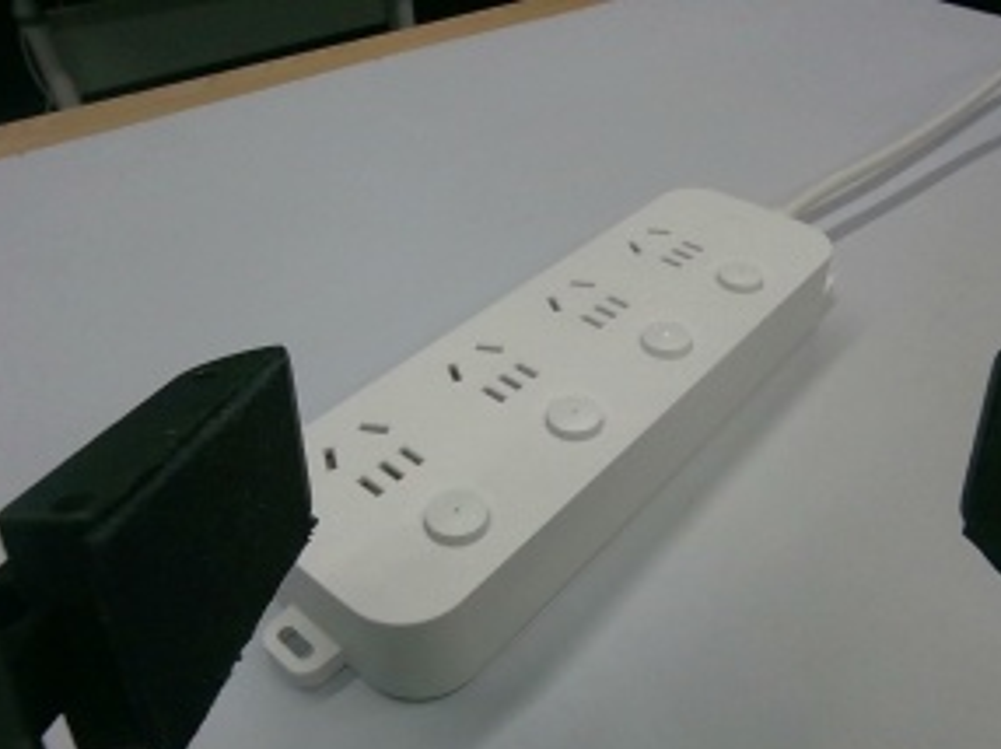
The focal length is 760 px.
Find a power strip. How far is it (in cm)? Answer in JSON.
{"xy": [495, 453], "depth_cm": 18.7}
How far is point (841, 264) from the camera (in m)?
0.310
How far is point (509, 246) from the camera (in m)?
0.319
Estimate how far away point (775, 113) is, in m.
0.425
